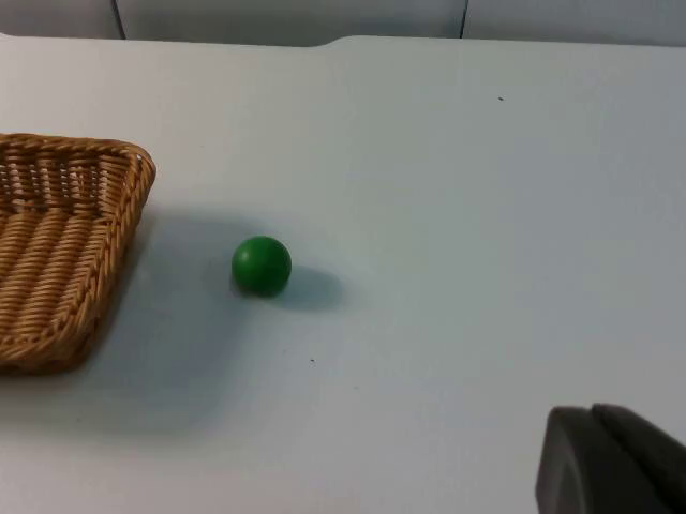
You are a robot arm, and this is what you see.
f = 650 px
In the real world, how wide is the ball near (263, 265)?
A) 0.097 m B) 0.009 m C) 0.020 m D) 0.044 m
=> D)
